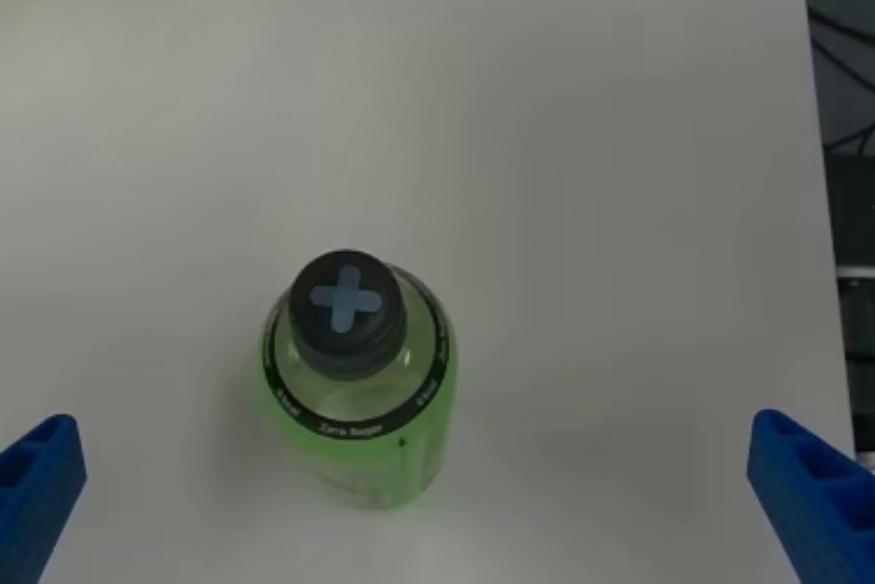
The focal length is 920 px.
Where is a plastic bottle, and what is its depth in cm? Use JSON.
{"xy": [357, 373], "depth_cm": 24.3}
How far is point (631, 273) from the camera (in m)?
0.46
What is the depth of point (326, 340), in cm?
23.3
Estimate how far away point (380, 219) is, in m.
0.47
